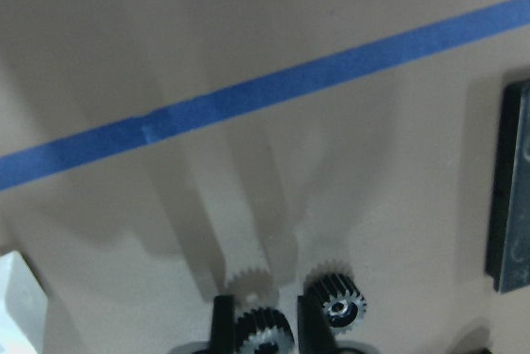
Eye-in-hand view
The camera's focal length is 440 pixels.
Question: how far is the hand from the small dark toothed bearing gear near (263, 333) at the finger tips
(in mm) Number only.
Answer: 10

